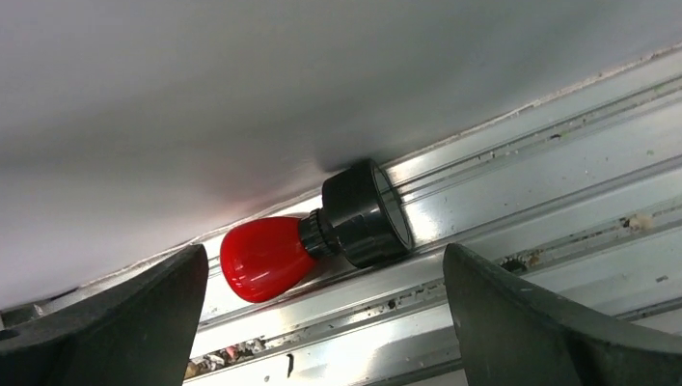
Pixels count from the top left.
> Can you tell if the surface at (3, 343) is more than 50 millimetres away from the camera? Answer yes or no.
Yes.
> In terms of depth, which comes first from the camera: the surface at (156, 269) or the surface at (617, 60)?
The surface at (156, 269).
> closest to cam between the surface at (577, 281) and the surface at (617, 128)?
The surface at (577, 281).
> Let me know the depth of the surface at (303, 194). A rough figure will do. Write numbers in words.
One hundred eighty-eight millimetres.
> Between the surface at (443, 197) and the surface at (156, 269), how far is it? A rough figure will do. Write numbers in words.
One hundred fifteen millimetres.
